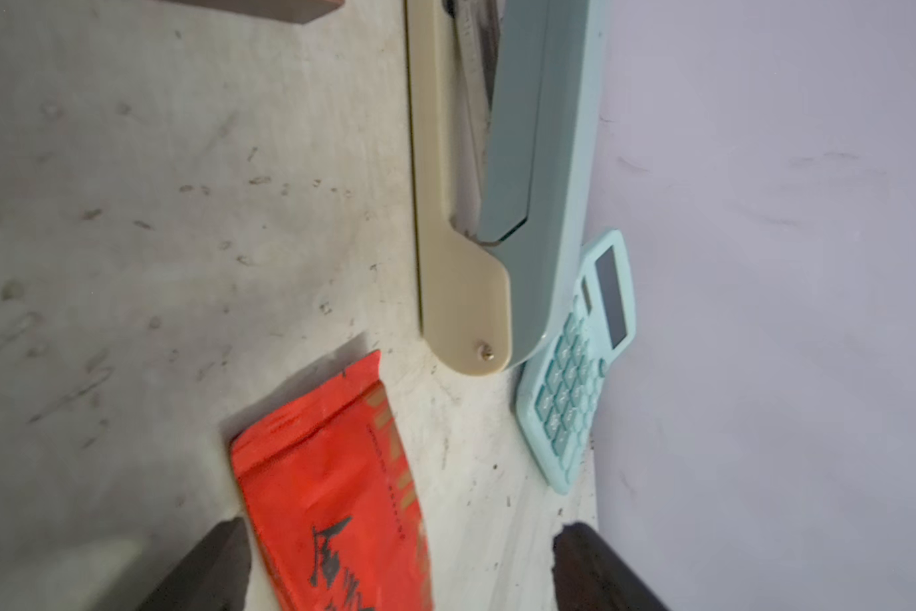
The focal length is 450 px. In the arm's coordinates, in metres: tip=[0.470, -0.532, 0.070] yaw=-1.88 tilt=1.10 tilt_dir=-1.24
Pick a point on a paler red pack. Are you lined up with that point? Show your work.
Paler red pack: at (319, 461)
Spot straight below the gripper: (312, 520)
Gap right in the picture ~ 0.002 m
Gap up in the picture ~ 0.012 m
Picture right, in the arm's axes = (cos(yaw), sin(yaw)) = (cos(-1.88), sin(-1.88)) = (-0.304, -0.953)
Picture up, in the arm's axes = (-sin(yaw), cos(yaw)) = (0.953, -0.304)
Move = gap right * picture right + gap up * picture up = 0.002 * (-0.304, -0.953) + 0.012 * (0.953, -0.304) = (0.011, -0.006) m
Goal = tip + move = (0.470, -0.532) + (0.011, -0.006) = (0.481, -0.538) m
Distance to move = sqrt(0.011**2 + (-0.006)**2) = 0.013 m
Lined up (within 0.02 m)? 0.013 < 0.02, so yes
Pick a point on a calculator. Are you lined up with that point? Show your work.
Calculator: at (558, 392)
Spot straight below the gripper: (312, 520)
Gap right in the picture ~ 0.202 m
Gap up in the picture ~ 0.011 m
Picture right, in the arm's axes = (cos(yaw), sin(yaw)) = (cos(-1.88), sin(-1.88)) = (-0.304, -0.953)
Picture up, in the arm's axes = (-sin(yaw), cos(yaw)) = (0.953, -0.304)
Move = gap right * picture right + gap up * picture up = 0.202 * (-0.304, -0.953) + 0.011 * (0.953, -0.304) = (-0.051, -0.196) m
Goal = tip + move = (0.470, -0.532) + (-0.051, -0.196) = (0.419, -0.728) m
Distance to move = sqrt((-0.051)**2 + (-0.196)**2) = 0.203 m
Lined up (within 0.02 m)? 0.203 >= 0.02, so no
